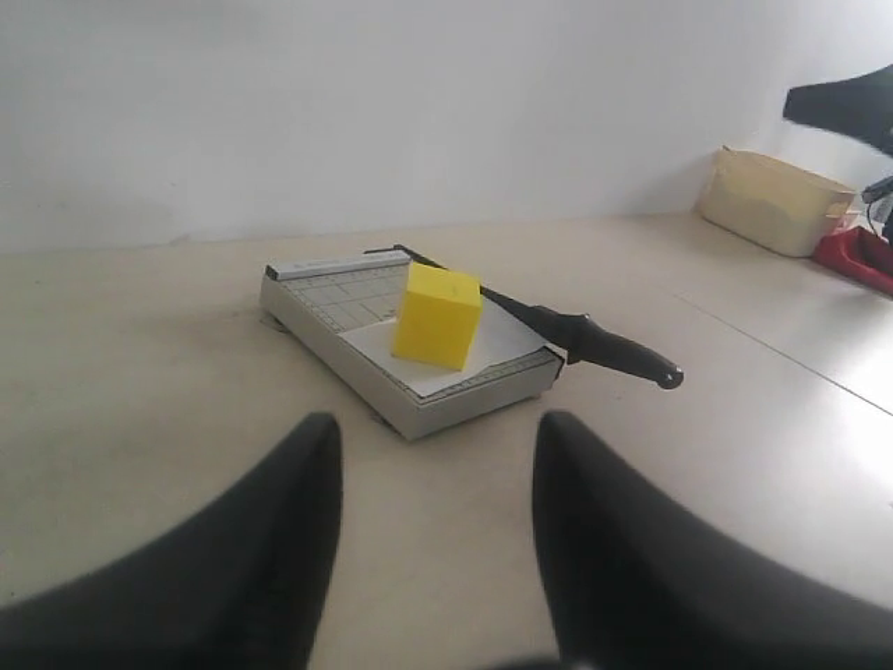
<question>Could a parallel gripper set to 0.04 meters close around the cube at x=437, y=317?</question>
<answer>no</answer>
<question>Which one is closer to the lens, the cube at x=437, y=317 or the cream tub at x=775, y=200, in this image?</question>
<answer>the cube</answer>
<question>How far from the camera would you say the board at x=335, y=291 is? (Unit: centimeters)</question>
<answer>61.6 centimeters</answer>
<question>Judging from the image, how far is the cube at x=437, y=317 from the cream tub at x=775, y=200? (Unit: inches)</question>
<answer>40.4 inches</answer>
